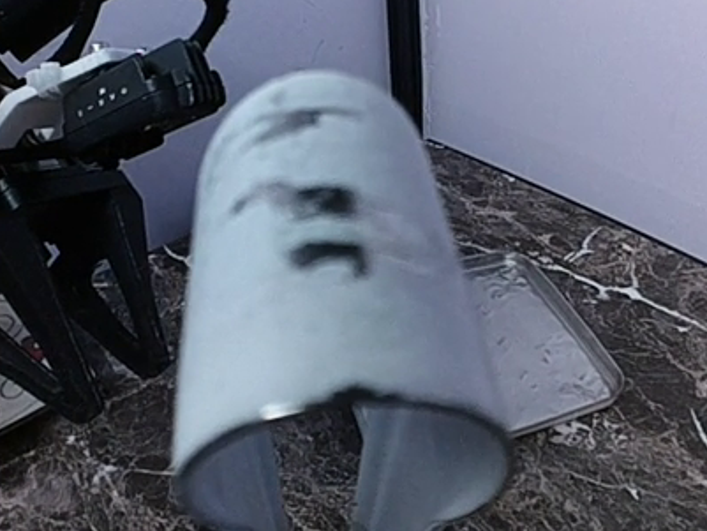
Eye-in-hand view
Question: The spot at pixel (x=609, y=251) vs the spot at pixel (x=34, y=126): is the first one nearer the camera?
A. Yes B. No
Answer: B

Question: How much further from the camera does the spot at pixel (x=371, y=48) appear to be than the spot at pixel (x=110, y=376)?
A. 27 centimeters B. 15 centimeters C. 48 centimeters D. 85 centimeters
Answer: A

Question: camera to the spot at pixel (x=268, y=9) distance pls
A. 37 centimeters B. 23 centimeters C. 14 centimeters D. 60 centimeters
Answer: D

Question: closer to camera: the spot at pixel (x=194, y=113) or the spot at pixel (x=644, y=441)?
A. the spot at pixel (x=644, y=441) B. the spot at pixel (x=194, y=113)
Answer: B

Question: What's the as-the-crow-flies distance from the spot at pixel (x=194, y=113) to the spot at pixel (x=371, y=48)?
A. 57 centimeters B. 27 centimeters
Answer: A

